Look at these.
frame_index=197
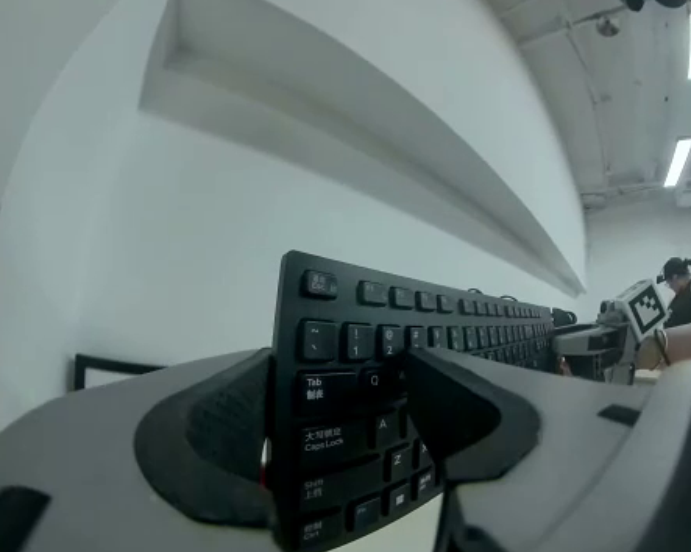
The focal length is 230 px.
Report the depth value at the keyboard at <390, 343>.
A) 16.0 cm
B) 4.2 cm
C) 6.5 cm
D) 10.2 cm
D) 10.2 cm
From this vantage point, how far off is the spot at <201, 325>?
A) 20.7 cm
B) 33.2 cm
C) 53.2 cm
B) 33.2 cm
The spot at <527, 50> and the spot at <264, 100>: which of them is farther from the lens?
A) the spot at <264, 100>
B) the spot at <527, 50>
B) the spot at <527, 50>
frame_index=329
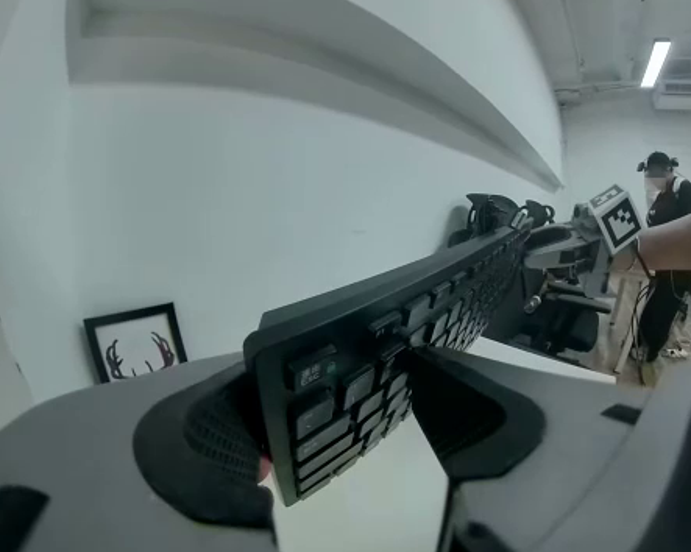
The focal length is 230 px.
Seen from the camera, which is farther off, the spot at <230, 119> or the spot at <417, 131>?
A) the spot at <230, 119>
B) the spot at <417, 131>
B) the spot at <417, 131>
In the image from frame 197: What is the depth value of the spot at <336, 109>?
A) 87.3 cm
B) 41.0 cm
B) 41.0 cm
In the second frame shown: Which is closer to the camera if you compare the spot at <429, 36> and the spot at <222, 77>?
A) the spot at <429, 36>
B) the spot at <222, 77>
B) the spot at <222, 77>
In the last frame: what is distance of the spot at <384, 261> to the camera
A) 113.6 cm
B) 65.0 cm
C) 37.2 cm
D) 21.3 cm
B) 65.0 cm
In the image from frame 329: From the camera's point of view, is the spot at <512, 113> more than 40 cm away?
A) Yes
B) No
A) Yes
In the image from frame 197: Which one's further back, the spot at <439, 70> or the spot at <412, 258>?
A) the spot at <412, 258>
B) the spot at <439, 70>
A) the spot at <412, 258>
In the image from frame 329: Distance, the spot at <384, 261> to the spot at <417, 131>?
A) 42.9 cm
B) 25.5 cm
A) 42.9 cm
